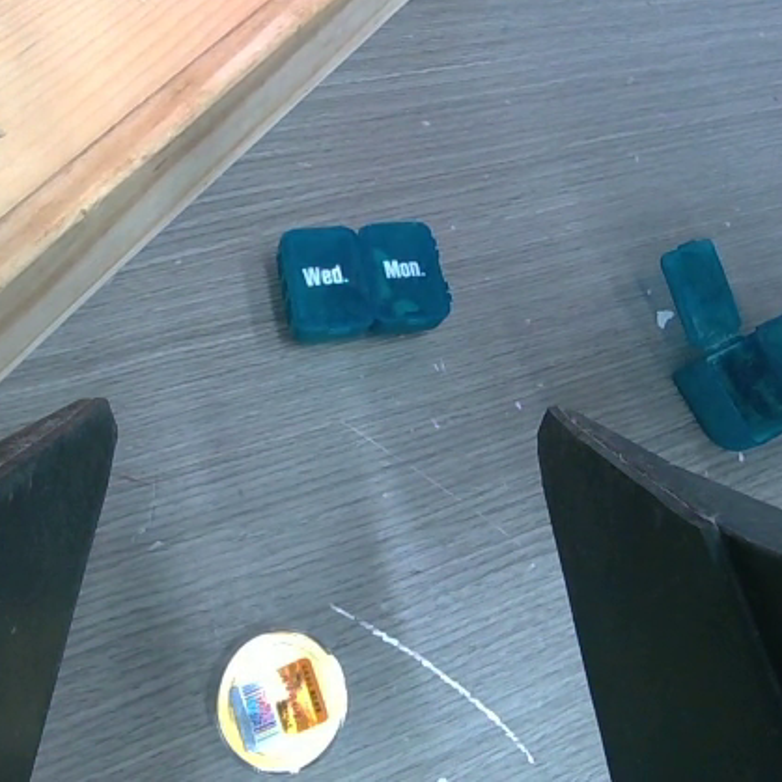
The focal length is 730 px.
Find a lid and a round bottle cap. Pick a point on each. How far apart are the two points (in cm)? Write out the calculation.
Lid: at (693, 267), depth ≈ 28.1 cm
Round bottle cap: at (282, 693), depth ≈ 20.8 cm
Offset across the image ≈ 20.0 cm
Depth offset = 28.1 − 20.8 = 7.3 cm
Distance = √(offset across the image² + depth offset²) = √(20.0² + 7.3²) = 21.3 cm
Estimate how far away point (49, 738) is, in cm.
20.5
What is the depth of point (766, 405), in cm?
27.2
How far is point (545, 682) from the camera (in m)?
0.24
